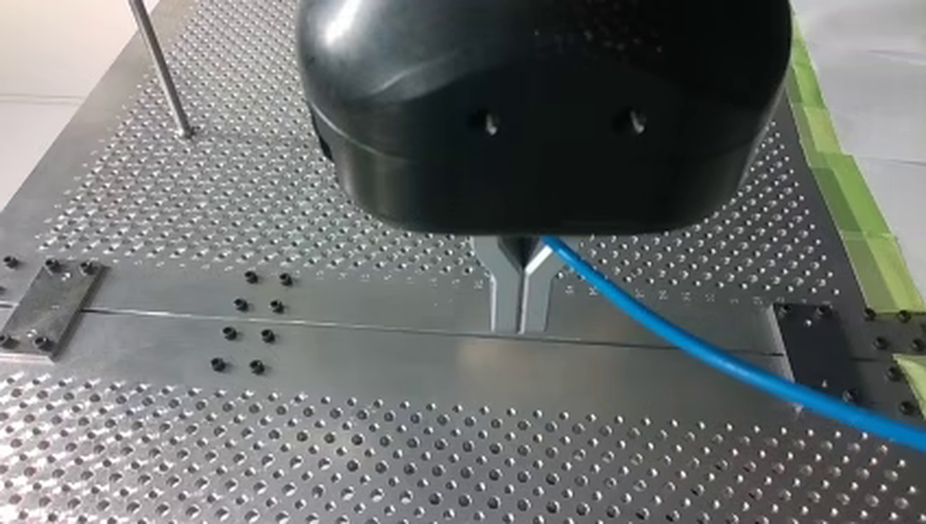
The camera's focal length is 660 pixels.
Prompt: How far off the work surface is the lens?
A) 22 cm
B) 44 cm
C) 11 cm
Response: B

